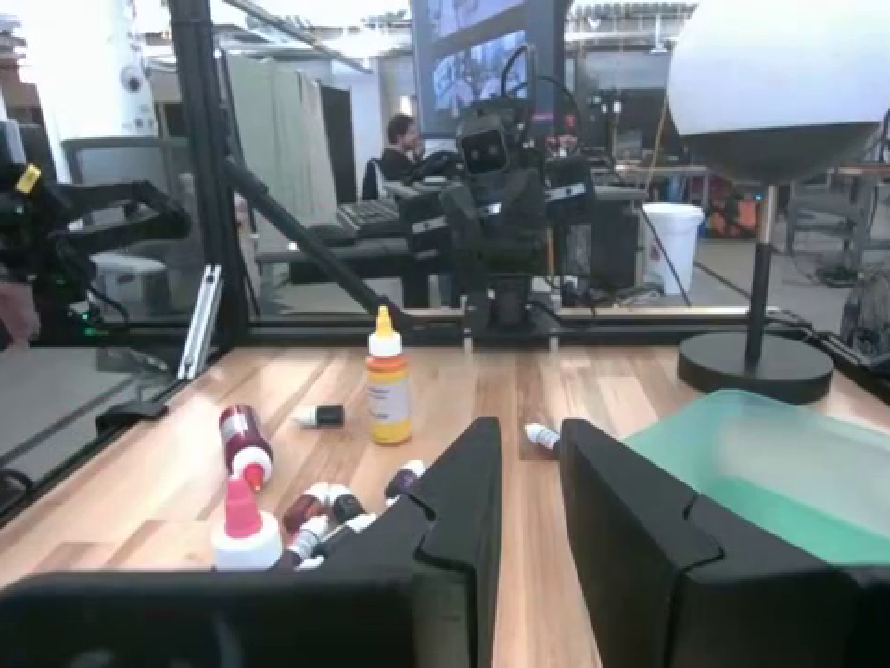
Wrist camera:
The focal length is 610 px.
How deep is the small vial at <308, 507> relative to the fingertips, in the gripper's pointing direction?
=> 24.5 centimeters
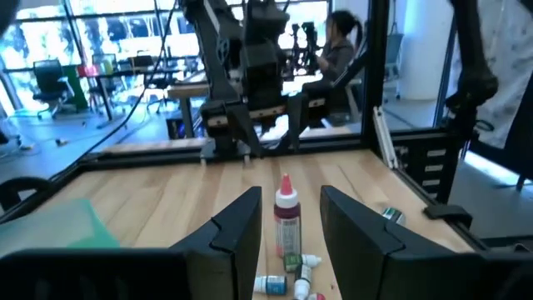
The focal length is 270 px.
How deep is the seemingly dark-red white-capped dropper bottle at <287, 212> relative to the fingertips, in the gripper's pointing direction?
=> 18.8 centimeters
